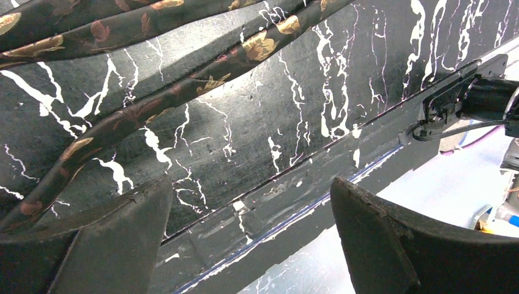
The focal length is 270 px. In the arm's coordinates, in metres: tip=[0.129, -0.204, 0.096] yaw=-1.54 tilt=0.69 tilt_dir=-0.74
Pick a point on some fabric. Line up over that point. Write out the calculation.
Fabric: at (128, 27)
Spot straight below the gripper: (200, 136)
Offset right in the picture ≈ -0.041 m
Offset up in the picture ≈ 0.081 m
Picture right, in the arm's axes = (cos(yaw), sin(yaw)) = (cos(-1.54), sin(-1.54)) = (0.031, -1.000)
Picture up, in the arm's axes = (-sin(yaw), cos(yaw)) = (1.000, 0.031)
Move = offset right · picture right + offset up · picture up = -0.041 · (0.031, -1.000) + 0.081 · (1.000, 0.031) = (0.080, 0.044) m
Goal = tip + move = (0.129, -0.204) + (0.080, 0.044) = (0.209, -0.160) m
Length of the move = √(0.080² + 0.044²) = 0.091 m
Lined up already (within 0.02 m)? 0.091 ≥ 0.02, so no
